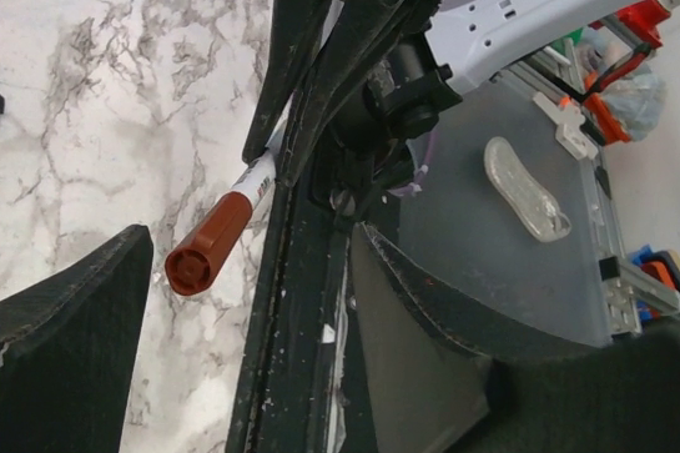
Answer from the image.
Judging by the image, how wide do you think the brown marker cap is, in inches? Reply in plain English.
In reality, the brown marker cap is 0.4 inches wide.
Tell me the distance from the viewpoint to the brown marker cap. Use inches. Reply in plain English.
Looking through the camera, the brown marker cap is about 5.1 inches away.
